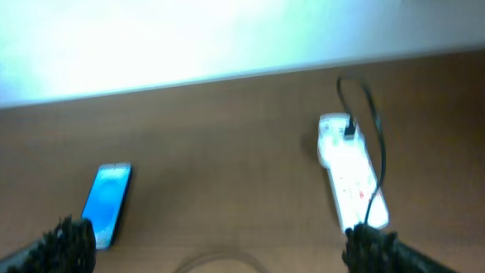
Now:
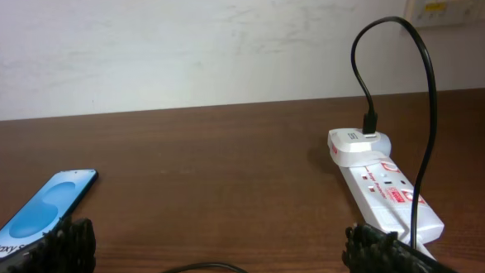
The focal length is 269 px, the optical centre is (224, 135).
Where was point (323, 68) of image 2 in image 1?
[321, 40]
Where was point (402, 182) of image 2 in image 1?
[367, 182]
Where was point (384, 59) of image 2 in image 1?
[382, 28]
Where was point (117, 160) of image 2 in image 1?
[143, 153]
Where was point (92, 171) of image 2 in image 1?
[128, 167]
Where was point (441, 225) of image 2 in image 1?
[387, 221]
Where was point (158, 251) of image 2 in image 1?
[192, 239]
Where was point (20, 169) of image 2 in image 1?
[66, 165]
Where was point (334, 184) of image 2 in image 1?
[319, 175]
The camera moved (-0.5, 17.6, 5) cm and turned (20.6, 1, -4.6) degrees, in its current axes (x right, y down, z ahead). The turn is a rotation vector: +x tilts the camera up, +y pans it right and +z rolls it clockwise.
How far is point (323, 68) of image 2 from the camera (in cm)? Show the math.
Same point in image 1: (321, 40)
Lens distortion: small
With the camera's turn undone = (321, 40) rotated by (-20.6, -1, 4.6) degrees = (314, 148)
Disparity in y = 148 - 68 = 80 px
Pixels from centre = 148 - 135 = 13 px
Depth = (focal length * move down - pixels from centre * move ahead) / disparity = (269 * 17.6 - 13 * 5) / 80 = (4734.4 - 65) / 80 = 4669.4 / 80 = 58.4 cm
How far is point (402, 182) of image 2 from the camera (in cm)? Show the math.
Same point in image 1: (367, 182)
Lens distortion: small
With the camera's turn undone = (367, 182) rotated by (-20.6, -1, 4.6) degrees = (373, 306)
Disparity in y = 306 - 182 = 124 px
Pixels from centre = 306 - 135 = 171 px
Depth = (focal length * move down - pixels from centre * move ahead) / disparity = (269 * 17.6 - 171 * 5) / 124 = (4734.4 - 855) / 124 = 3879.4 / 124 = 31.3 cm
